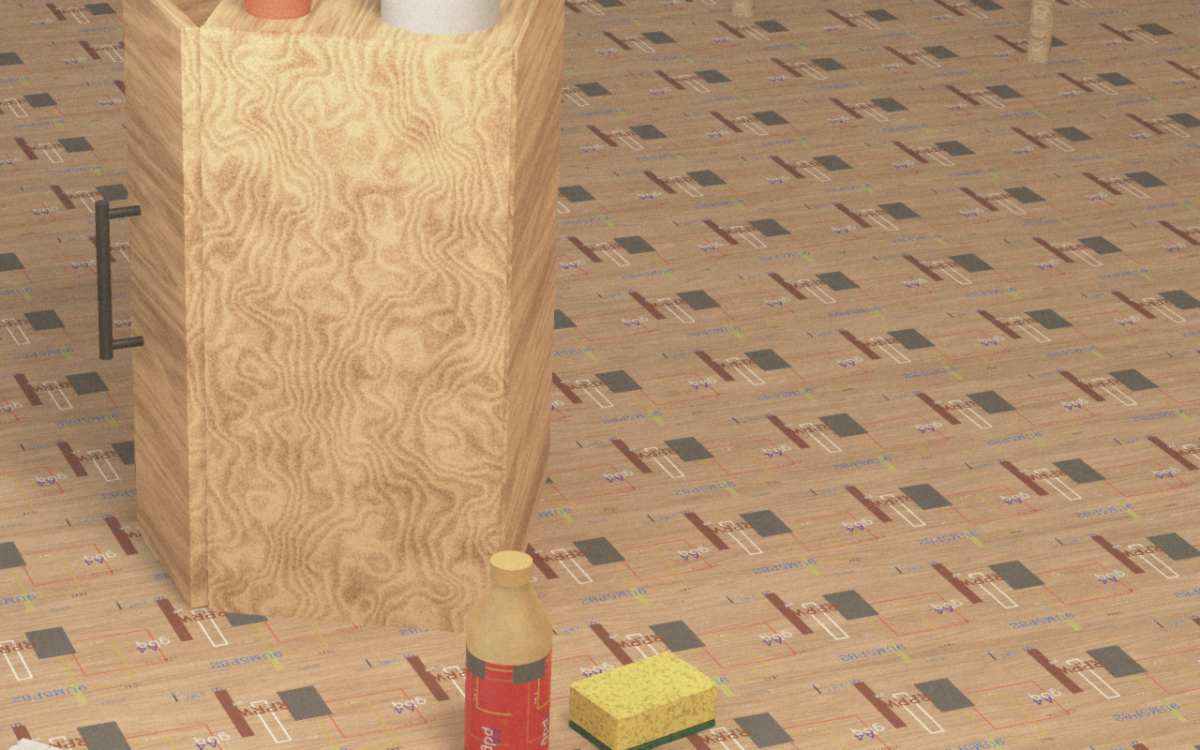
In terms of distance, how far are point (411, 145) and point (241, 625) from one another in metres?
0.42

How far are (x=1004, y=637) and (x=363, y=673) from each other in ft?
1.67

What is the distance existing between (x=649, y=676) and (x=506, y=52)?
1.554 ft

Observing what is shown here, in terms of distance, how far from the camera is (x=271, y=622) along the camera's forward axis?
2487 millimetres

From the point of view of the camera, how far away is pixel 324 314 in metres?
2.39

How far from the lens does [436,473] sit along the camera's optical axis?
2.43m

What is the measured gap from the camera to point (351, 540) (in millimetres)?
2461

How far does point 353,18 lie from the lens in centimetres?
234.2

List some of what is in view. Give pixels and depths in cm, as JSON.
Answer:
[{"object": "bottle", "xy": [508, 662], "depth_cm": 223.5}]

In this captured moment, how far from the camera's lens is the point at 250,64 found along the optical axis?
2.31 meters

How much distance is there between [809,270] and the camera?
3200 mm

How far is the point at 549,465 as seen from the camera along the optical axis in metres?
2.76

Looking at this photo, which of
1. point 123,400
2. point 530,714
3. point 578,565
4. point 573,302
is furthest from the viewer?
point 573,302

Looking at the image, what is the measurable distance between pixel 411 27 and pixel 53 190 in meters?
1.10

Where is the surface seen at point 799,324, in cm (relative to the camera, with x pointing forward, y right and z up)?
(307.1, 19.3, 4.9)

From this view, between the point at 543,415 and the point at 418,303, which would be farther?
the point at 543,415

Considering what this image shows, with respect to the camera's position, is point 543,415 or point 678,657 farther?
point 543,415

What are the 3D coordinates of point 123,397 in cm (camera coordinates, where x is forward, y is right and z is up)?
(286.0, -43.0, -2.1)
